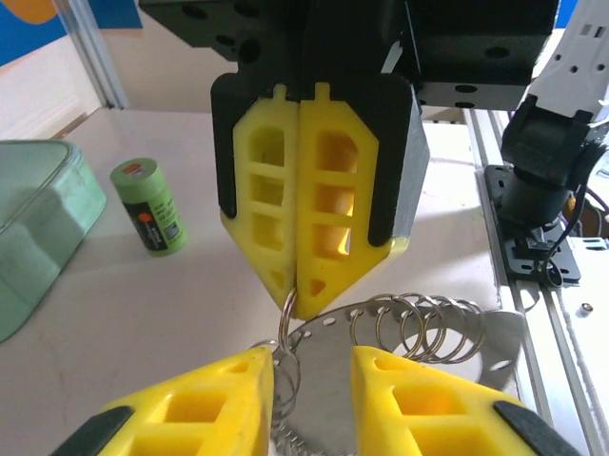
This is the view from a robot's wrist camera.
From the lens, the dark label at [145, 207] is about 39.1 cm away.
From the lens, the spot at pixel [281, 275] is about 10.8 cm away.
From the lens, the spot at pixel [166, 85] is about 78.6 cm away.
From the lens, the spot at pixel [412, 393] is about 7.2 cm away.
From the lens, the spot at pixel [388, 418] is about 6.1 cm away.
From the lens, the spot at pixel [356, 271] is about 9.6 cm away.
